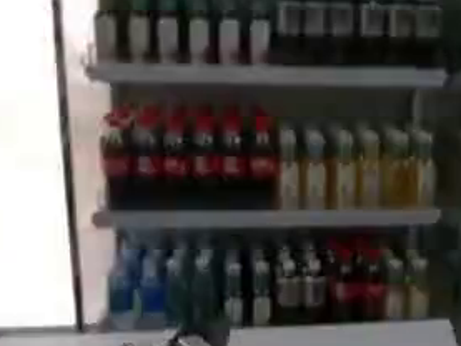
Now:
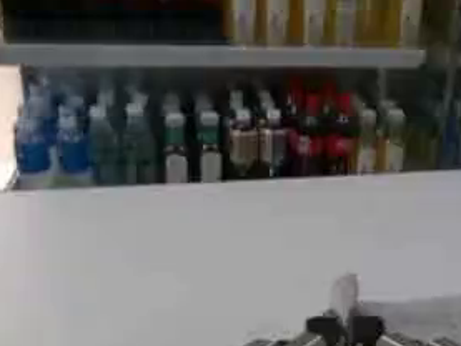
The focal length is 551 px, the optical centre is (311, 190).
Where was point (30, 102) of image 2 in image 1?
[122, 254]
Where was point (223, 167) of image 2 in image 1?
[272, 308]
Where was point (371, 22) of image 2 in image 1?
[394, 189]
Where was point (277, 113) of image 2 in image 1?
[317, 264]
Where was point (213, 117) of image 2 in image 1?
[265, 267]
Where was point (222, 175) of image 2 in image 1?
[271, 316]
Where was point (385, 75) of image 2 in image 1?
[415, 230]
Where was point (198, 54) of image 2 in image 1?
[253, 218]
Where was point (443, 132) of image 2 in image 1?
[459, 279]
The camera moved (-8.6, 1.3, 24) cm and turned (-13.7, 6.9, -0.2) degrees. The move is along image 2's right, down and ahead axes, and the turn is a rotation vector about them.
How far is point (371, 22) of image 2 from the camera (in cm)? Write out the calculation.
Match in image 1: (394, 189)
Lens distortion: small
Corrected for the turn = (394, 189) rotated by (13.7, -6.9, 0.2) degrees = (328, 55)
Parallax in x = 328 - 371 = -43 px
Pixels from centre = 328 - 311 = 17 px
Depth = (focal length * move right - pixels from centre * move ahead) / parallax = (551 * (-8.6) - 17 * 24) / (-43) = (-4738.6 - 408) / (-43) = -5146.6 / (-43) = 119.7 cm
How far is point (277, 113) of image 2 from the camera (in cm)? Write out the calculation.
Match in image 1: (317, 264)
Lens distortion: small
Corrected for the turn = (317, 264) rotated by (13.7, -6.9, 0.2) degrees = (250, 131)
Parallax in x = 250 - 277 = -27 px
Pixels from centre = 250 - 311 = -61 px
Depth = (focal length * move right - pixels from centre * move ahead) / parallax = (551 * (-8.6) - (-61) * 24) / (-27) = (-4738.6 - (-1464)) / (-27) = -3274.6 / (-27) = 121.3 cm
